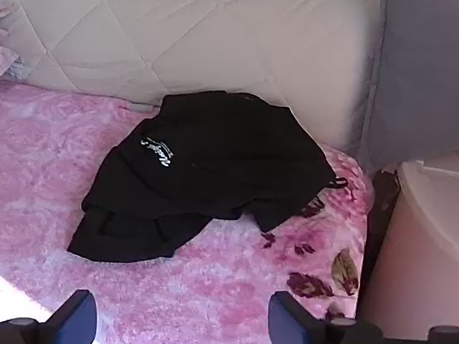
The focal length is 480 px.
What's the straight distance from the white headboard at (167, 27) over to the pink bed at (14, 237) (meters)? 0.447 meters
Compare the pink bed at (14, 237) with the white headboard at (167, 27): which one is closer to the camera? the pink bed
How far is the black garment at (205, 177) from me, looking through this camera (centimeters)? 71.8 centimeters
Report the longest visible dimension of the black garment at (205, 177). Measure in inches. 14.9 inches
